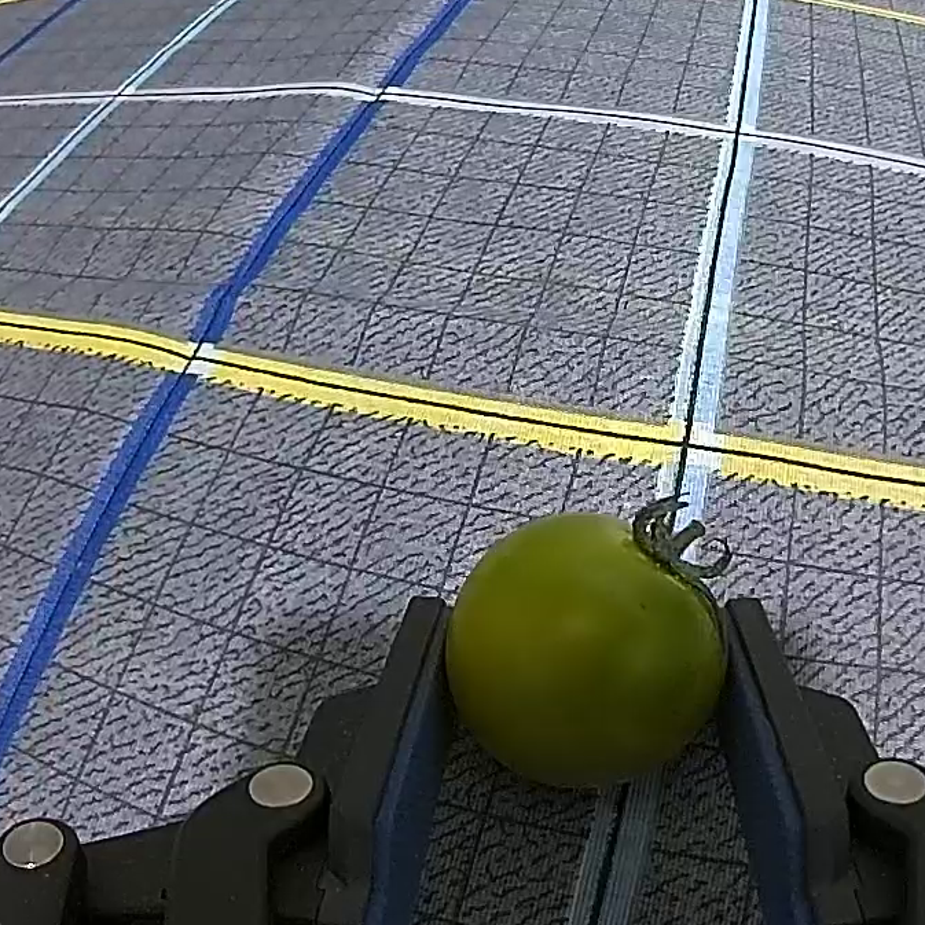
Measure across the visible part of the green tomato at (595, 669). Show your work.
Actual size ~ 3.5 cm
Endpoints: (572, 513), (613, 785)
Size in the image = sqrt((613 - 572)**2 + (785 - 513)**2) = 275 px
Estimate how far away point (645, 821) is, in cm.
10.9
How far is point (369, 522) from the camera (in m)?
0.142
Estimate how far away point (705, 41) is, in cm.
25.4
